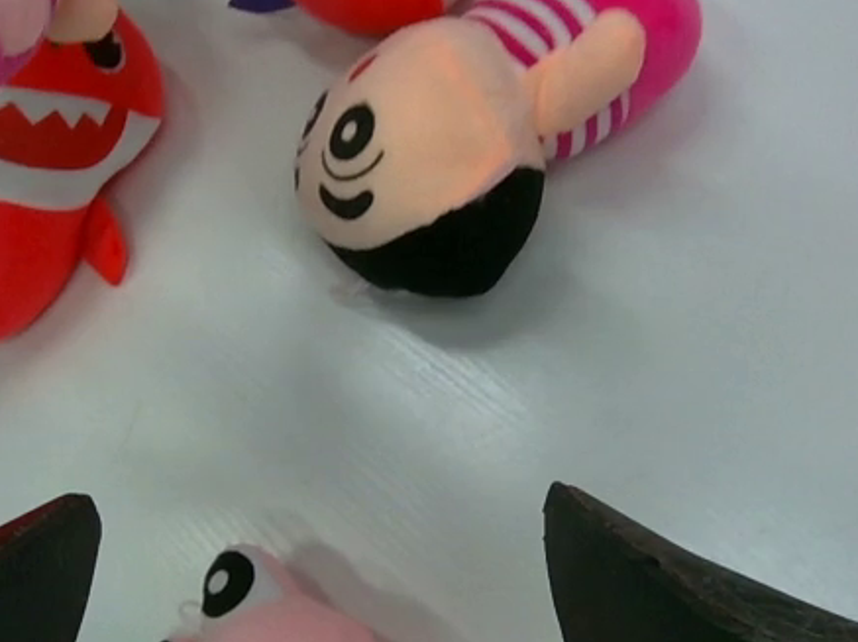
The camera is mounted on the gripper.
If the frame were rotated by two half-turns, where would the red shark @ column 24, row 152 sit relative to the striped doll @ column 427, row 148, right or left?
left
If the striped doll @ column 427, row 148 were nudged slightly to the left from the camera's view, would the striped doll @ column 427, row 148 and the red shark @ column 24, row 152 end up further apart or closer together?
closer together
